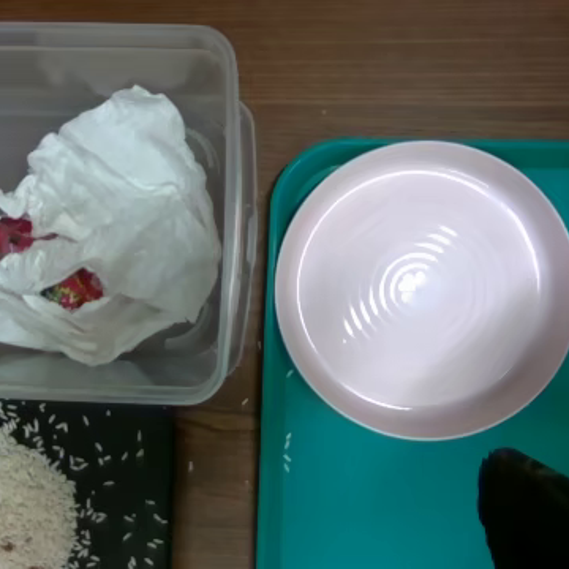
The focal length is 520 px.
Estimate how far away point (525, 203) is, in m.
0.316
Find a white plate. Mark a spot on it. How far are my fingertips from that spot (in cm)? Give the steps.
Where the fingertips would meet: pixel (231, 468), depth: about 9.5 cm
White plate: pixel (427, 282), depth: about 33.2 cm
Forward = object depth - fingertip depth = 33.2 - 9.5 = 23.7 cm
Right of the fingertips: about 12.4 cm
Down from the fingertips: about -3.7 cm
Straight-line distance = sqrt(forward^2 + right^2 + down^2) = sqrt(23.7^2 + 12.4^2 + (-3.7)^2) = 27.0 cm
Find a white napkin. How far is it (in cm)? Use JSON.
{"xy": [111, 192], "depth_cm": 32.4}
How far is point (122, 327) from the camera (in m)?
0.298
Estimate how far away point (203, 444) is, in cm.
34.9
